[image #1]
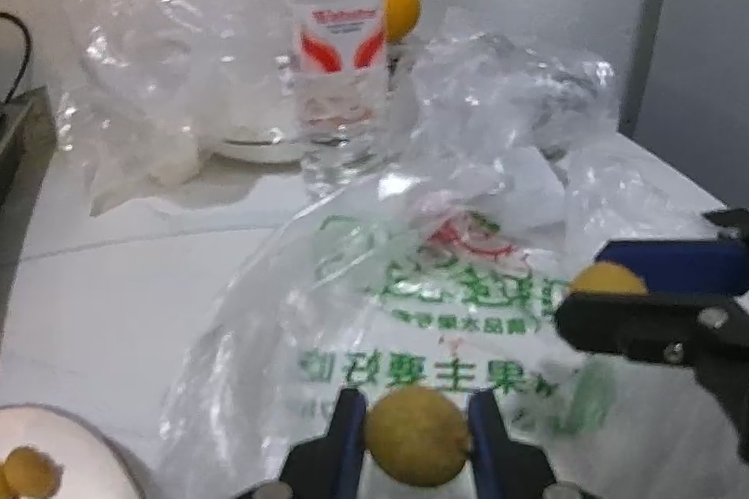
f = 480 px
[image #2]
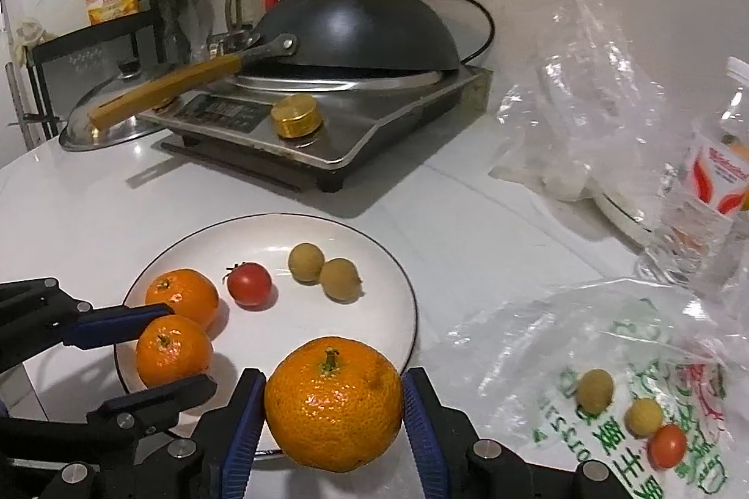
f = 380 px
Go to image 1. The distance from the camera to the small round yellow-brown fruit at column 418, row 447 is 10 cm.
